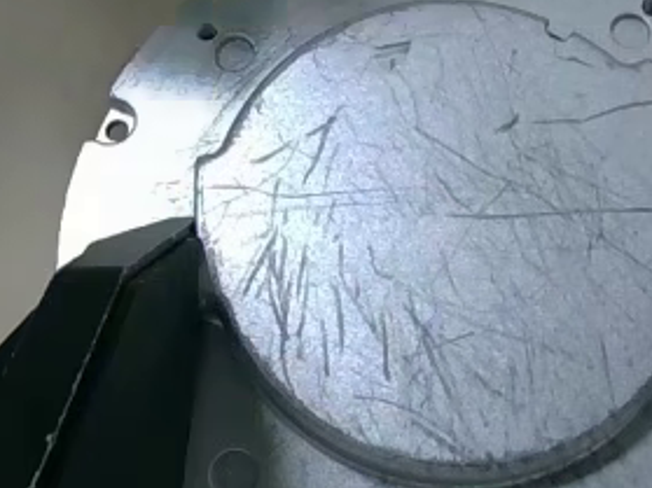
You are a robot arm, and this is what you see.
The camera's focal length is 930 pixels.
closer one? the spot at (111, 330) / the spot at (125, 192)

the spot at (111, 330)

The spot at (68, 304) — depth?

77 mm

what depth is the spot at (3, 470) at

64 mm

